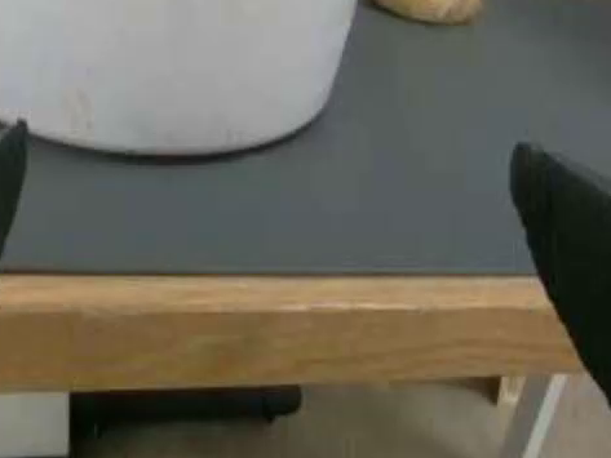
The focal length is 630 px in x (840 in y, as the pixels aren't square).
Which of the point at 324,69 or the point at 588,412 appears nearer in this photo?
the point at 324,69

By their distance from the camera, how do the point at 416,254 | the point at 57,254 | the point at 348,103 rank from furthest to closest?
the point at 348,103 → the point at 416,254 → the point at 57,254

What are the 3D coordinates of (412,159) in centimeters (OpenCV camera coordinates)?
(4.9, -2.5, 29.8)

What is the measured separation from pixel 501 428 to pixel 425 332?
1.25 metres

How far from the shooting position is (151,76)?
0.22m

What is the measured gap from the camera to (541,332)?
24.9 cm

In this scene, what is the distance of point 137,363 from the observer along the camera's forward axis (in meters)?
0.20

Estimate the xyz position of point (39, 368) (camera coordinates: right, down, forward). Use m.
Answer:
(-0.086, 0.034, 0.197)

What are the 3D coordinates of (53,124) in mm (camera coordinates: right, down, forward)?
(-95, -30, 225)

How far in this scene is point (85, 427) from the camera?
1.13m

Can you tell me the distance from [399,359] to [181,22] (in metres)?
0.12

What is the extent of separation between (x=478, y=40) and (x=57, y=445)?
0.86 meters

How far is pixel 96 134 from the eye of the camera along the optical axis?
23.0 centimetres

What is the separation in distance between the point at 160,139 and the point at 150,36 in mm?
36

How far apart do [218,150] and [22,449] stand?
0.91m

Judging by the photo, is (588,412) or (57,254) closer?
(57,254)

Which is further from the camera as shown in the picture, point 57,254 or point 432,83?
point 432,83

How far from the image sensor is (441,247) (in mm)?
249

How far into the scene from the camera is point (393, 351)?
0.23 m

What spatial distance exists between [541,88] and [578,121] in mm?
41

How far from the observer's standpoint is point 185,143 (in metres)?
0.25

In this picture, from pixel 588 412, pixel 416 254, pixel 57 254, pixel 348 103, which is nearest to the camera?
pixel 57 254

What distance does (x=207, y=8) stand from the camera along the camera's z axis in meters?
0.22
